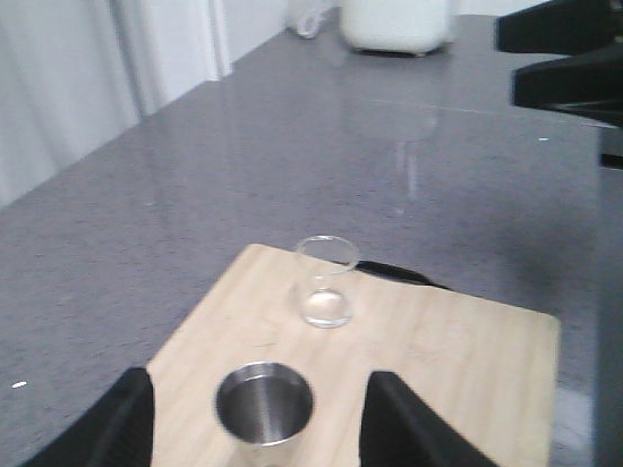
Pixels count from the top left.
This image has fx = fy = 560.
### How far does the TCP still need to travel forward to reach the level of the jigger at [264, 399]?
12.6 cm

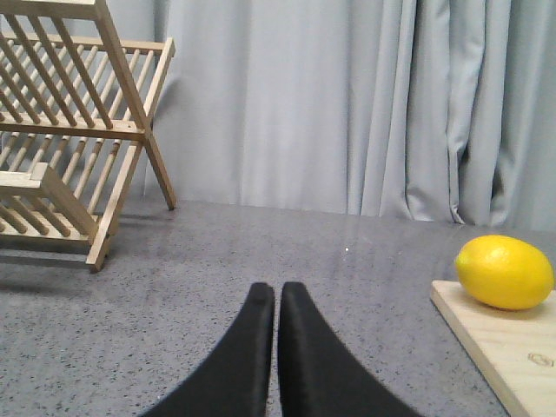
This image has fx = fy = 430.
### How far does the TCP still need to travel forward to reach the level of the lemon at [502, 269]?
22.2 cm

